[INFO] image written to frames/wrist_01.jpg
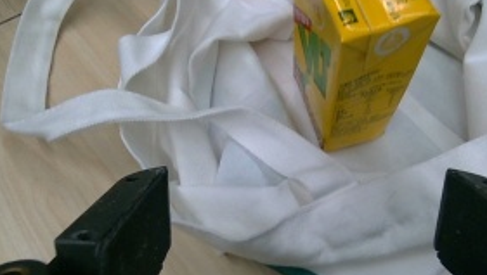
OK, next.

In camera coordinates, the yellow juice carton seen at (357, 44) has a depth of 0.14 m.
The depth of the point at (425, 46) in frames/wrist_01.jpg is 0.16 m.
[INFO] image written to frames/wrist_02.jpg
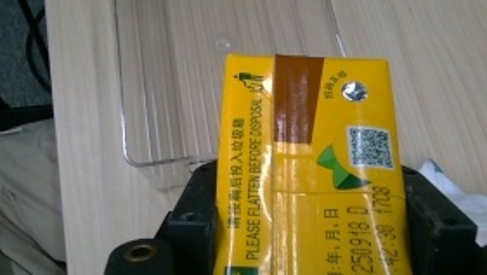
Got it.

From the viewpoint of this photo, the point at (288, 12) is 0.37 m away.
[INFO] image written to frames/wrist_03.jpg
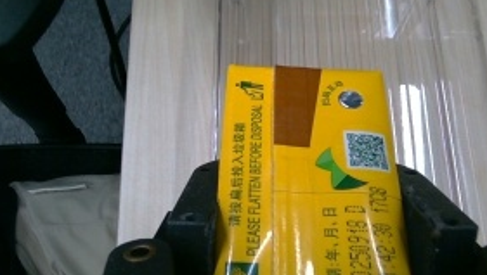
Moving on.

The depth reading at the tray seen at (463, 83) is 0.27 m.
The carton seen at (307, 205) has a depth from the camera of 0.07 m.
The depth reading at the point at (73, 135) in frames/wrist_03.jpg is 0.52 m.
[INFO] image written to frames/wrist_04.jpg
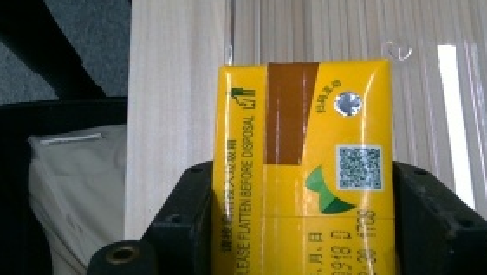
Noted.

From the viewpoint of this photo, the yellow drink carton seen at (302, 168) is 0.07 m away.
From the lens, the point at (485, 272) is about 0.06 m away.
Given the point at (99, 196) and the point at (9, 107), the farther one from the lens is the point at (9, 107).
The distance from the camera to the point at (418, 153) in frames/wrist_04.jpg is 0.19 m.
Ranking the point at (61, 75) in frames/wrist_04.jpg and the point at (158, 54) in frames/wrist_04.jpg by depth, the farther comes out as the point at (61, 75) in frames/wrist_04.jpg.
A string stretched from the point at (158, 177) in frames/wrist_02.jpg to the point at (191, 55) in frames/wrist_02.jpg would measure 0.12 m.
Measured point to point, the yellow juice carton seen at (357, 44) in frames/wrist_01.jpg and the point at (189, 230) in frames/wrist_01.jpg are 0.11 m apart.
